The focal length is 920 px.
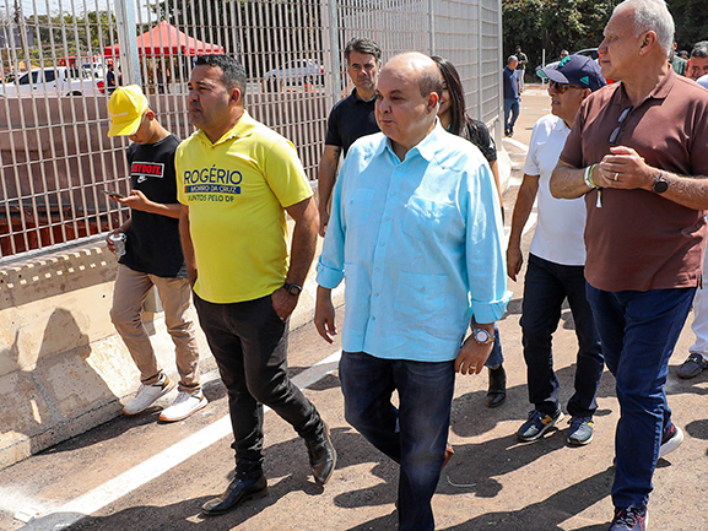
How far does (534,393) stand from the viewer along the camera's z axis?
477cm

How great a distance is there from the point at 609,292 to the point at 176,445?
240 cm

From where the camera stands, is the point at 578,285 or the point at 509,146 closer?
the point at 578,285

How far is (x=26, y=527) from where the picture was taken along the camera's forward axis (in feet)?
13.0

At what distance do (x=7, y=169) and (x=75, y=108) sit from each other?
564 mm

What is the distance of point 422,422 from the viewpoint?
3.42 m

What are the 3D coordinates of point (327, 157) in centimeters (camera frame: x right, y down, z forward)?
(-17, -68, 582)

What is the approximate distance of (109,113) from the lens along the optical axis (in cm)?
496

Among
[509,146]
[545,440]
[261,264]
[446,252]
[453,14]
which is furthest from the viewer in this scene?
[509,146]

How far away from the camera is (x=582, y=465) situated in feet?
14.4

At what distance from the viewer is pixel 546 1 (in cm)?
4662

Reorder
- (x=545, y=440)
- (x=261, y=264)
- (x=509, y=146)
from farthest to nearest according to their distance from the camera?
(x=509, y=146) > (x=545, y=440) > (x=261, y=264)

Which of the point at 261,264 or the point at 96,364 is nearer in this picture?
the point at 261,264

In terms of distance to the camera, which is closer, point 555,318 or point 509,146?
point 555,318

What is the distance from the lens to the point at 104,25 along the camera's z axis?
5.36 metres

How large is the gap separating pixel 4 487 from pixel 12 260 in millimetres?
1236

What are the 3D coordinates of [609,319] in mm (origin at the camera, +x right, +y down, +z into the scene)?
(1111, 236, 3954)

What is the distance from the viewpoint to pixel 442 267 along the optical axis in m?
3.33

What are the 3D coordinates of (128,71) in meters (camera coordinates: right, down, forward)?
(-1.33, -1.14, 5.49)

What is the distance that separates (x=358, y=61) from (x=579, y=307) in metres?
2.07

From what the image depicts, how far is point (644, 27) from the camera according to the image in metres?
3.52

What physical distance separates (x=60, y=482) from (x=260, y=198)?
1732 mm

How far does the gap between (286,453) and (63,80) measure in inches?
93.8
